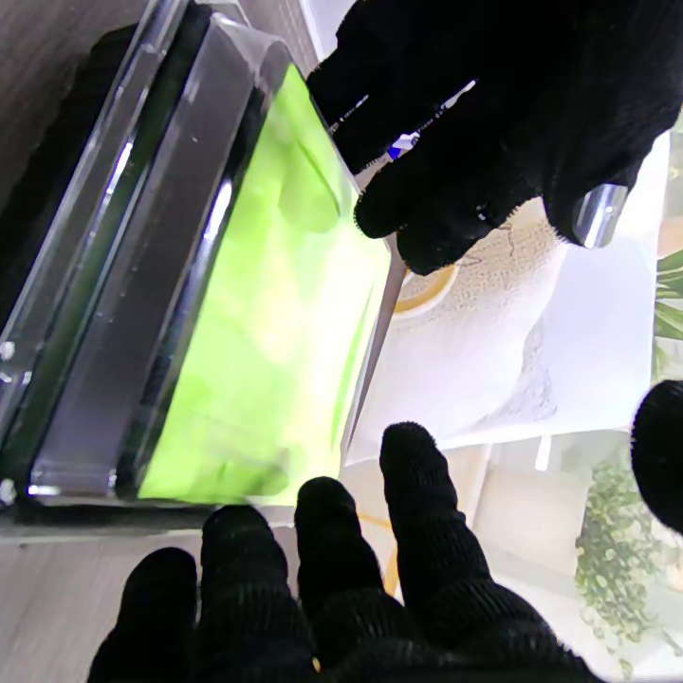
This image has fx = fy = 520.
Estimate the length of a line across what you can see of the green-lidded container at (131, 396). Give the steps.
Actual size ~ 14.8 cm
Edge pixels: (64, 537), (306, 90)
Size in the image = sqrt((306 - 64)**2 + (537 - 90)**2) = 508 px
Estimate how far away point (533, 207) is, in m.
0.443
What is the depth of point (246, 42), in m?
0.148
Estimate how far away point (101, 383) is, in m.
0.122
